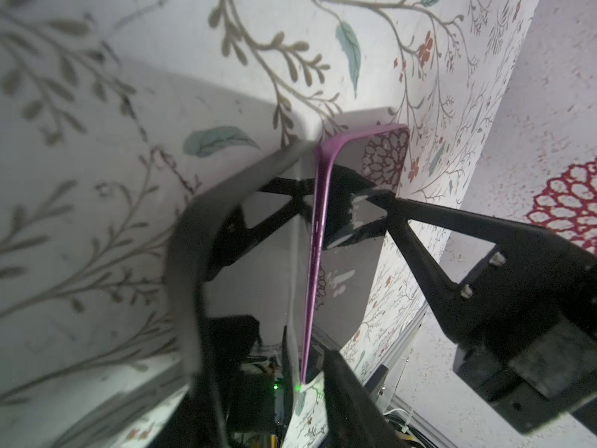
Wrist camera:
Camera-wise, point (360,102) or point (499,428), which is closer?
I'd say point (360,102).

Camera-wise, point (296,428) or point (111,319), which is closer?
I'd say point (111,319).

Camera-wise, point (312,76) or point (484,363), which is closer?
I'd say point (312,76).

Estimate the camera's range to point (267,49). Round it.
Approximately 7 centimetres.

